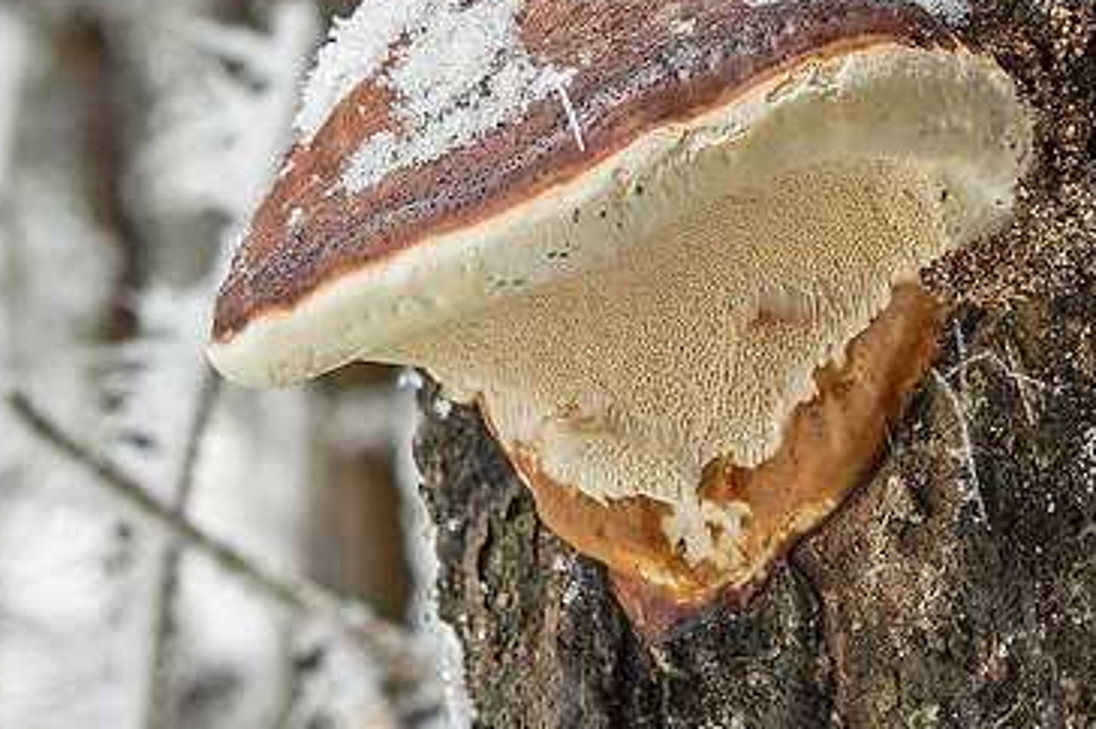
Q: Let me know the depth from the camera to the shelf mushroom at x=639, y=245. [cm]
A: About 34.7 centimetres
